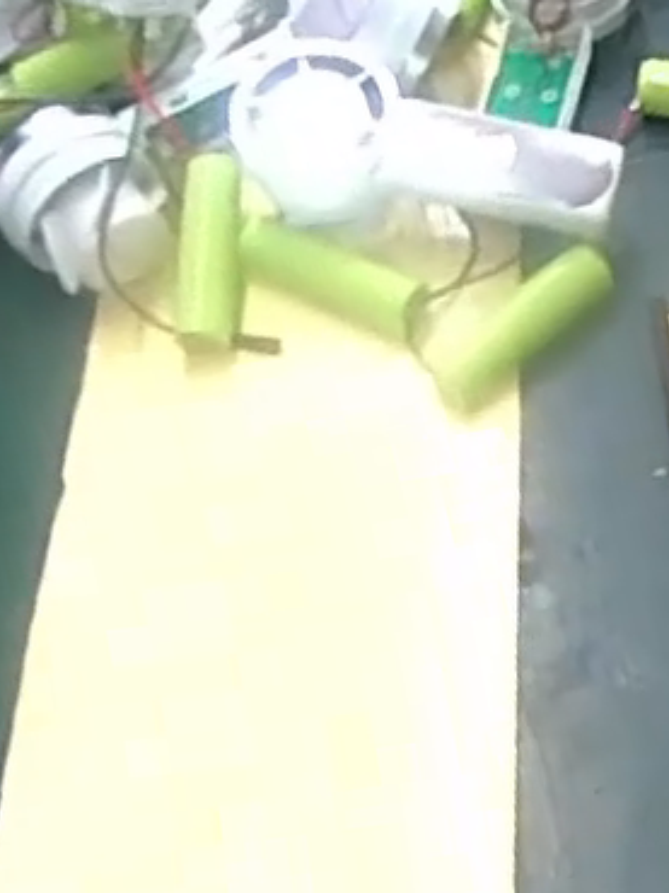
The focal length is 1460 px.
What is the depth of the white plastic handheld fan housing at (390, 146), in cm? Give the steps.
Edge pixels: (229, 129), (622, 146)
Real span ≈ 9.7 cm
Span in pixels = √((622 - 229)² + (146 - 129)²) = 393 px
Distance = focal length × real span / span in pixels = 1460 × 9.7 / 393 = 36.0 cm
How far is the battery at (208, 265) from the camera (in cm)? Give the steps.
Edge pixels: (217, 151), (205, 353)
Real span ≈ 5.1 cm
Span in pixels = √((217 - 205)² + (353 - 151)²) = 202 px
Distance = focal length × real span / span in pixels = 1460 × 5.1 / 202 = 36.9 cm
